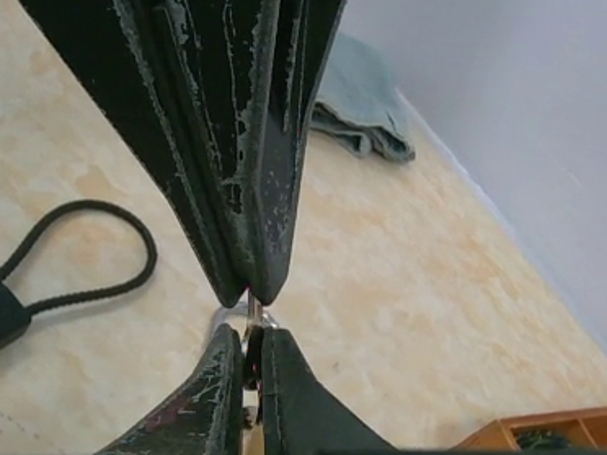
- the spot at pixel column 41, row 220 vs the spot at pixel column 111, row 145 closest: the spot at pixel column 41, row 220
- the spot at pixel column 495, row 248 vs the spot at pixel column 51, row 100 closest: the spot at pixel column 51, row 100
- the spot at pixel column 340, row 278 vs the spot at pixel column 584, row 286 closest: the spot at pixel column 340, row 278
